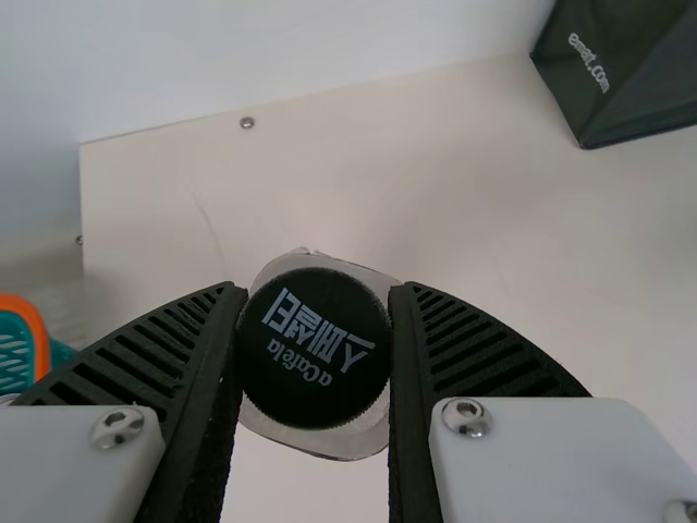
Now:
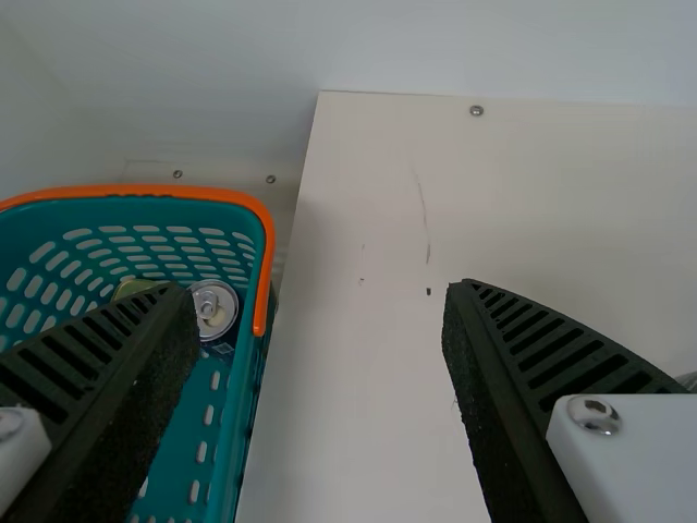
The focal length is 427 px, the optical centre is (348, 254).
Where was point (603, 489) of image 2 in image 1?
on the gripper
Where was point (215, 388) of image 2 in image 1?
hidden
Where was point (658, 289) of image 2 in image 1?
[446, 252]
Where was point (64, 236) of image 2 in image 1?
out of view
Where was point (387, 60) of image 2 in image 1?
[131, 99]
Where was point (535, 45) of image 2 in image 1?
[271, 49]
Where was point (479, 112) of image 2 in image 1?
[250, 124]
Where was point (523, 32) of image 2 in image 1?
[252, 40]
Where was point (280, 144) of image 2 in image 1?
[71, 204]
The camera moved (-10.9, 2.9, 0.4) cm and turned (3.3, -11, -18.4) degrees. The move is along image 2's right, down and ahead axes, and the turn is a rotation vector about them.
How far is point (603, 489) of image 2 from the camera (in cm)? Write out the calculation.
Same point in image 1: it moves with the camera, so can't triangulate
Depth ≈ 5.6 cm
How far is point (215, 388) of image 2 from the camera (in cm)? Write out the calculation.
Same point in image 1: hidden, so can't triangulate
Depth ≈ 47.3 cm
